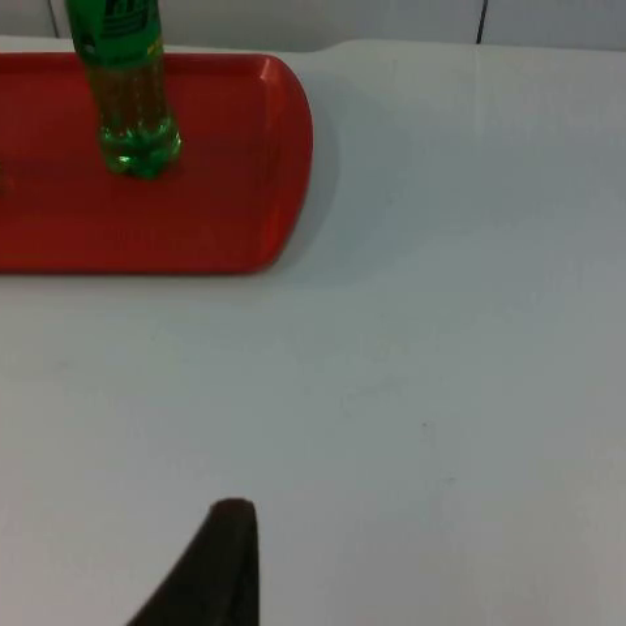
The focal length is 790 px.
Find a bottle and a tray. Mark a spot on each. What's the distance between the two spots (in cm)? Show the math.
Bottle: pixel (118, 39), depth ≈ 51.7 cm
Tray: pixel (219, 214), depth ≈ 58.0 cm
Offset in the image plane ≈ 11.9 cm
Depth offset = 58.0 − 51.7 = 6.3 cm
Straight-line distance = √(offset in the image plane² + depth offset²) = √(11.9² + 6.3²) = 13.5 cm
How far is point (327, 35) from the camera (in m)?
0.739
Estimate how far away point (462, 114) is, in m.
0.659
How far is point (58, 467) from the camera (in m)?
0.448
